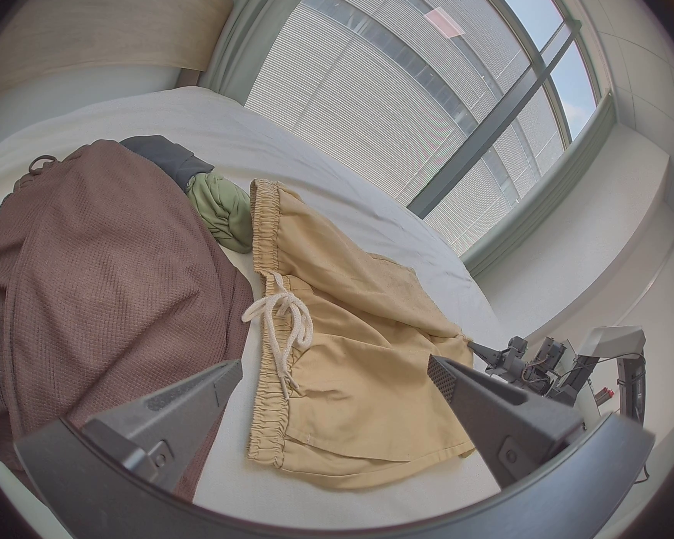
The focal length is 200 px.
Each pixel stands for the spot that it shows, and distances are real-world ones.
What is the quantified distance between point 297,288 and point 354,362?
11.2 cm

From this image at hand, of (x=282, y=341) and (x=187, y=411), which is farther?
(x=282, y=341)

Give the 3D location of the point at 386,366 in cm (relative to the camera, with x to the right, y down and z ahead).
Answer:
(6.3, 12.4, 23.7)

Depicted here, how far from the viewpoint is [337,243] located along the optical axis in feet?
0.786

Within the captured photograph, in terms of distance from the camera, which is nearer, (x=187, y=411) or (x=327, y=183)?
(x=187, y=411)

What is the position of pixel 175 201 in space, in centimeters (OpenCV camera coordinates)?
(-17.4, -7.2, 17.0)

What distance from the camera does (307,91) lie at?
841 mm

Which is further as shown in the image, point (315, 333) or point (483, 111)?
point (483, 111)

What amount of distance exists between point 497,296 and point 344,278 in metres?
2.074

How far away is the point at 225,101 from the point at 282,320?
1038mm

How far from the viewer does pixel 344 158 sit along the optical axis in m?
1.161

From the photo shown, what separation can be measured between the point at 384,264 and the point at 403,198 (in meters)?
1.181

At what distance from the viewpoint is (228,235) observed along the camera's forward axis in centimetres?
23.0

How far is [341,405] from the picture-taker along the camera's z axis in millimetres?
179

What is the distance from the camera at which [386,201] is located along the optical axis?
1.001 meters

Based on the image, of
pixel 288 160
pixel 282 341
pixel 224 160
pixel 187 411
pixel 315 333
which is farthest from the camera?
pixel 288 160

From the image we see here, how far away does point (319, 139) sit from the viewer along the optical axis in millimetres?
1053

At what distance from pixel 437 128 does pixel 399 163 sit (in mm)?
361

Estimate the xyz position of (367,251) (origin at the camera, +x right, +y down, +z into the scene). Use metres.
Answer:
(0.069, -0.041, 0.451)

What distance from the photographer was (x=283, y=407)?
0.148 meters

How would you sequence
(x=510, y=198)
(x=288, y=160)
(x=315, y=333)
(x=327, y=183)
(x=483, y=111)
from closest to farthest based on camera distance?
1. (x=315, y=333)
2. (x=288, y=160)
3. (x=327, y=183)
4. (x=483, y=111)
5. (x=510, y=198)

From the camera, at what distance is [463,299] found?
0.709 meters

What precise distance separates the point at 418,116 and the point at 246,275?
138.3 centimetres
